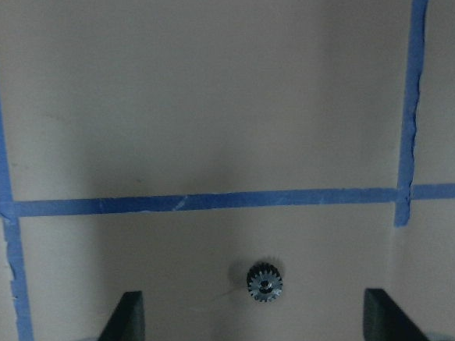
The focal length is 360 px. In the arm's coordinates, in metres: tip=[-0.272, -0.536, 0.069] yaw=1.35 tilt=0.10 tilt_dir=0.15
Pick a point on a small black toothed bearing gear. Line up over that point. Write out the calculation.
Small black toothed bearing gear: at (264, 284)
Going straight down, the gripper lands at: (238, 238)
Offset right in the image ≈ 0.016 m
Offset up in the image ≈ -0.029 m
Image right, in the arm's axes = (cos(yaw), sin(yaw)) = (cos(1.35), sin(1.35)) = (0.219, 0.976)
Image up, in the arm's axes = (-sin(yaw), cos(yaw)) = (-0.976, 0.219)
Move = offset right × image right + offset up × image up = 0.016 × (0.219, 0.976) + (-0.029) × (-0.976, 0.219) = (0.032, 0.009) m
Goal = tip + move = (-0.272, -0.536) + (0.032, 0.009) = (-0.240, -0.527) m
Distance to move = √(0.032² + 0.009²) = 0.033 m
Lined up before moving (within 0.02 m)? 0.033 ≥ 0.02, so no
